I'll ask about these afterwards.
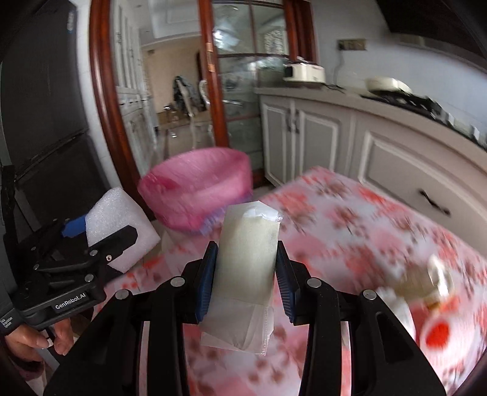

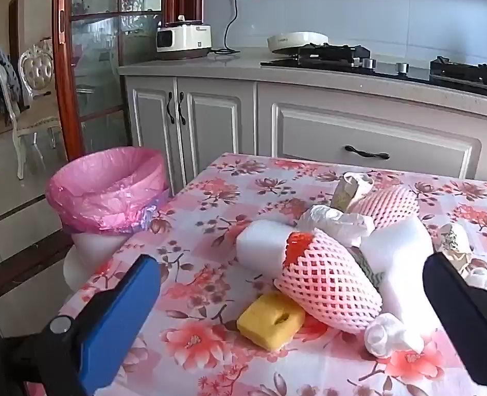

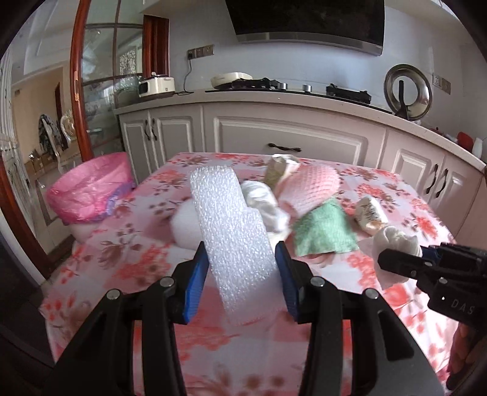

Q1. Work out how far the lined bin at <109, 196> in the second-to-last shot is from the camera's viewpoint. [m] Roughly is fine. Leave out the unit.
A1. 0.5

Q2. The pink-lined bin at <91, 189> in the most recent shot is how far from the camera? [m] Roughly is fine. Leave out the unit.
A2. 0.3

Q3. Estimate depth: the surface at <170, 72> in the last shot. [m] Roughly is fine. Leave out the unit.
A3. 1.3

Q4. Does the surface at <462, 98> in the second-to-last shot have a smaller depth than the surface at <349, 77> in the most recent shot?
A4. yes

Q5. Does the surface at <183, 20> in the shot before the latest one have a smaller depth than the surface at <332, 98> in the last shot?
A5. no

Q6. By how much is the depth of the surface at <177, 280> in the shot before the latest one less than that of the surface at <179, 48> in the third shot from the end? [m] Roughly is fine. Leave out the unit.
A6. 3.3

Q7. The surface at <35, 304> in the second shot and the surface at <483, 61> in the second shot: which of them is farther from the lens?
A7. surface at <35, 304> in the second shot

